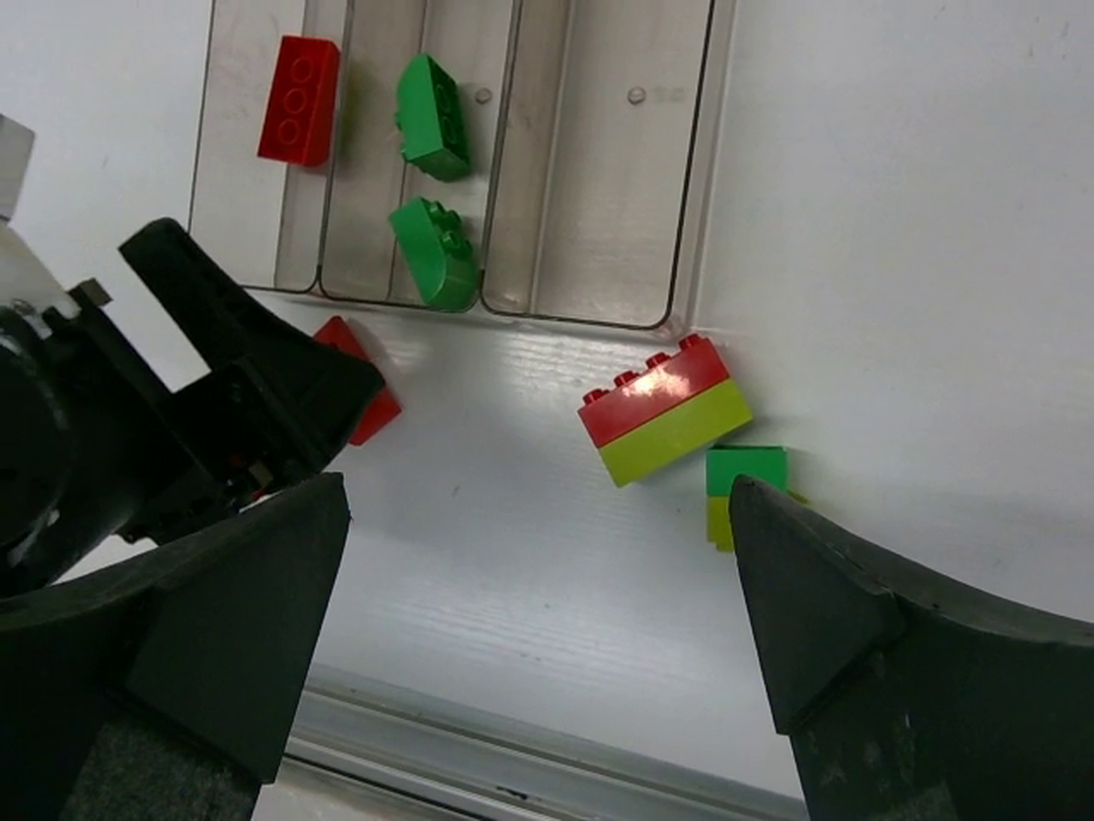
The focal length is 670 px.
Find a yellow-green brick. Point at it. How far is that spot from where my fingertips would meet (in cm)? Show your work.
Where the fingertips would meet: at (535, 492), depth ≈ 14.9 cm
Yellow-green brick: at (715, 411), depth ≈ 27.3 cm
Forward = object depth − fingertip depth = 27.3 − 14.9 = 12.4 cm
Right of the fingertips ≈ 6.8 cm
Down from the fingertips ≈ -1.7 cm
Straight-line distance = √(forward² + right² + down²) = √(12.4² + 6.8² + (-1.7)²) = 14.2 cm
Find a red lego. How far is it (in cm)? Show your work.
Location: (298, 124)
Opposite edges: (291, 163), (316, 39)
Apparent size = √((316 − 291)² + (163 − 39)²) = 126 px
True size ≈ 6.3 cm
Distance from the camera = focal length × true size ÷ apparent size = 670 × 6.3 ÷ 126 = 33.5 cm
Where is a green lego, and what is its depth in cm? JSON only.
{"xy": [428, 94], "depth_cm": 30.7}
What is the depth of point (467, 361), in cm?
33.9
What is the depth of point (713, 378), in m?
0.273
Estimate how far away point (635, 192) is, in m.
0.314
